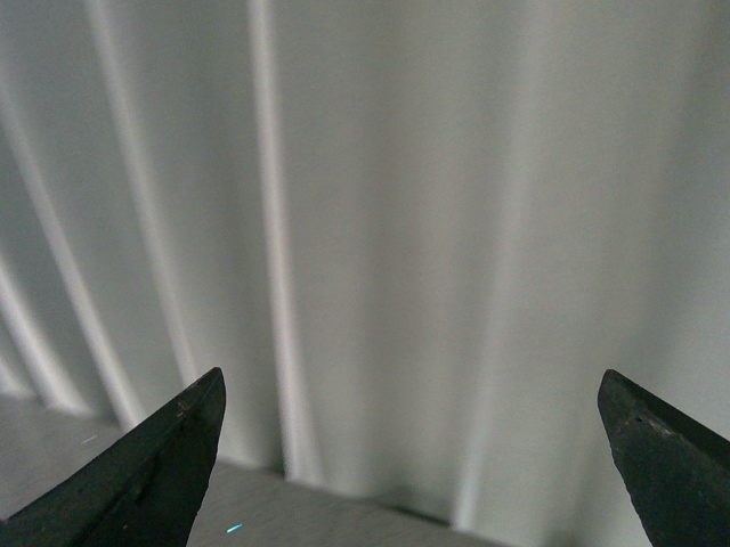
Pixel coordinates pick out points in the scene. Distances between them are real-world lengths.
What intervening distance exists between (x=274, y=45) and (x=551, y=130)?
0.190 metres

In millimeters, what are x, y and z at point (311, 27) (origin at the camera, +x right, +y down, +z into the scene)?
(-35, -165, 296)

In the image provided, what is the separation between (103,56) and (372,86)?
0.703ft

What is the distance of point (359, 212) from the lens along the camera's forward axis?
355 mm

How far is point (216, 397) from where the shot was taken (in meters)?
0.094

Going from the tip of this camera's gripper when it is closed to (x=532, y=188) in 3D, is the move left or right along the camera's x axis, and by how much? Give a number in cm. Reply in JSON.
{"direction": "right", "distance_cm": 10.4}

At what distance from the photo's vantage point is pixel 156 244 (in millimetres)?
440

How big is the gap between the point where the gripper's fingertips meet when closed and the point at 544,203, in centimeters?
24.4

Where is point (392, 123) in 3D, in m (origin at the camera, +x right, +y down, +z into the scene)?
(0.019, -0.109, 0.318)

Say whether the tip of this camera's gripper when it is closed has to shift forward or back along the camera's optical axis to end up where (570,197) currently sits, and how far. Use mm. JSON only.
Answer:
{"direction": "forward", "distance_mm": 194}

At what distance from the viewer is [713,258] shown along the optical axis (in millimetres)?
288

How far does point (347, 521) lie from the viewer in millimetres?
498

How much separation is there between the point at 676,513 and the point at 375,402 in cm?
38.7

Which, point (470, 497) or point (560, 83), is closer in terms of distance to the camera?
point (560, 83)

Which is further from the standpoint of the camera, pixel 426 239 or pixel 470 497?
pixel 470 497

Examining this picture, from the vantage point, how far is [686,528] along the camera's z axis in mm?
76

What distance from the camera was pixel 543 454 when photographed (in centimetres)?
39.7

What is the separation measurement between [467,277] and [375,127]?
0.140 m

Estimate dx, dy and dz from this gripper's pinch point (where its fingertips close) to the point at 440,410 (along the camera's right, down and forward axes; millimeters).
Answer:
(68, 110, 355)

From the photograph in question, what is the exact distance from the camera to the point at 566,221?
0.300 m

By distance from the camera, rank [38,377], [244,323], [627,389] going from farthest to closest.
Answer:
1. [38,377]
2. [244,323]
3. [627,389]

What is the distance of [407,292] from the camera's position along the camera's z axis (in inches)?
15.36

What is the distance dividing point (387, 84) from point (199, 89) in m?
0.144

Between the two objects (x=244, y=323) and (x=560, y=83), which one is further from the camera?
(x=244, y=323)

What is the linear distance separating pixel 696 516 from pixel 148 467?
0.291ft

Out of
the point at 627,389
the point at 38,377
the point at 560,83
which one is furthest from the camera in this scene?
the point at 38,377

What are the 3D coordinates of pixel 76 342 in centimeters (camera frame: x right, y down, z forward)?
(-37.6, 8.2, 58.6)
